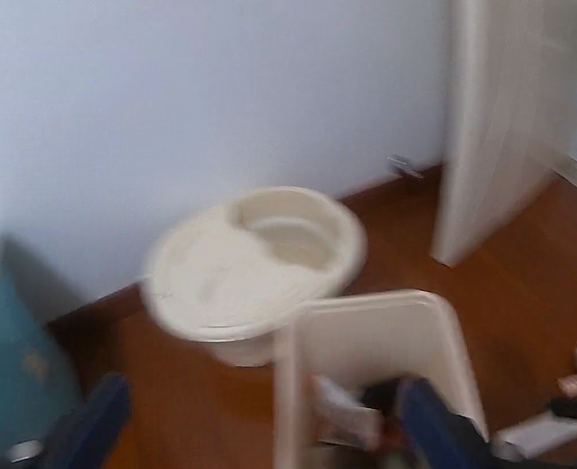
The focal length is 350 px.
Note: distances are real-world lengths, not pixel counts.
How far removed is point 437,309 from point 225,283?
1.013ft

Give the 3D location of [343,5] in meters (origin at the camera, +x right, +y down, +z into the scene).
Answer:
(0.114, -0.449, 0.577)

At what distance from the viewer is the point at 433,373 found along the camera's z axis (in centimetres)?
39.3

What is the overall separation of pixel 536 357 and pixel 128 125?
87.3 centimetres

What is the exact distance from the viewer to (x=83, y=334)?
70.1 centimetres

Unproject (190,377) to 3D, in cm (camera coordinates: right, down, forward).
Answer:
(-18.5, 26.9, 60.9)

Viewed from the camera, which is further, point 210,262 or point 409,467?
point 210,262

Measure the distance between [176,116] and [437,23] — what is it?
641 mm

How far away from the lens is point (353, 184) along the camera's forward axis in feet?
2.817

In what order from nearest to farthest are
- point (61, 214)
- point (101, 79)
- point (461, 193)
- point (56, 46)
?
point (56, 46) < point (101, 79) < point (61, 214) < point (461, 193)

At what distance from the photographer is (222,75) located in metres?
0.567

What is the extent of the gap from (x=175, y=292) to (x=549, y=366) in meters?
0.723

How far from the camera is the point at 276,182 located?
2.464 ft

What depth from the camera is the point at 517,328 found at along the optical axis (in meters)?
0.603

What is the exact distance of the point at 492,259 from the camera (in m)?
0.752

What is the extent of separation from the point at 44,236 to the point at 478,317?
34.46 inches

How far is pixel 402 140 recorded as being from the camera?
850 millimetres

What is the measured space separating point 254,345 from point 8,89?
1.968 feet

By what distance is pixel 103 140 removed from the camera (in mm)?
528

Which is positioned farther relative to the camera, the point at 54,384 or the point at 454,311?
the point at 454,311

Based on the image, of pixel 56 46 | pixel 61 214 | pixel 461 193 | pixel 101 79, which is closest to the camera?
pixel 56 46

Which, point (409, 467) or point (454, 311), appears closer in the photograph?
point (409, 467)

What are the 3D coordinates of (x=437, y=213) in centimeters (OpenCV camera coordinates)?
(39.9, -6.4, 89.0)
